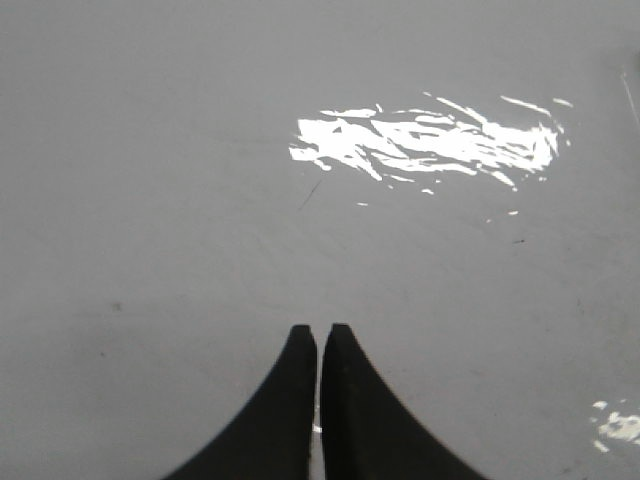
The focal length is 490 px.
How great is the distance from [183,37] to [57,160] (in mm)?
77

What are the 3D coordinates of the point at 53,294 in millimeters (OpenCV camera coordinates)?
(-94, 26, 176)

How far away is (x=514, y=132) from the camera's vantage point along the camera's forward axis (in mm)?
231

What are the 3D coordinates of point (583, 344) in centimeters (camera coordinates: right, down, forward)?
(10.4, 4.9, 19.6)

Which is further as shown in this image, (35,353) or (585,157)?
(585,157)

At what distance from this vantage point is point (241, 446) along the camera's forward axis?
0.067 m

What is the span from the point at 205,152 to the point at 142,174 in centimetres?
2.6

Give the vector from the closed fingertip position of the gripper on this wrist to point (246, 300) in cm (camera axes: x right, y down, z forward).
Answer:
(-2.7, -0.3, 6.6)

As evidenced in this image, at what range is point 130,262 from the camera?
0.602 ft

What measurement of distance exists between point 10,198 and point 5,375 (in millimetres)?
66

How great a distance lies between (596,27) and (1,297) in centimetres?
29.6

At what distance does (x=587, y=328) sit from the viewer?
0.201m

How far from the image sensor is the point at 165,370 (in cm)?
16.8

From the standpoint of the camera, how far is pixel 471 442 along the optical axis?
17.3 cm

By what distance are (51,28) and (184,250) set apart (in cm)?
11.8

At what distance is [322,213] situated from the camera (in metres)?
0.203

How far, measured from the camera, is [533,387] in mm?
185

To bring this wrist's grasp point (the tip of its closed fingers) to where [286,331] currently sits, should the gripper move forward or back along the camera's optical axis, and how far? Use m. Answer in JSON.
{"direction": "forward", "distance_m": 0.063}

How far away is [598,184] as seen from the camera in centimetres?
22.8

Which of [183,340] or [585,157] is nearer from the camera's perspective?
[183,340]

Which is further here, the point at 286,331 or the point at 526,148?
the point at 526,148

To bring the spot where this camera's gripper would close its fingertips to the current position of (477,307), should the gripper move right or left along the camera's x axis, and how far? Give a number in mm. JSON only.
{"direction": "right", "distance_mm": 63}

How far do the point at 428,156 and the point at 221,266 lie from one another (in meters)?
0.103

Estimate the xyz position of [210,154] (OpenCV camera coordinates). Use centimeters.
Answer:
(-4.6, -2.7, 20.5)

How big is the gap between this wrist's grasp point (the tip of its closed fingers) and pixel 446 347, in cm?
8.6
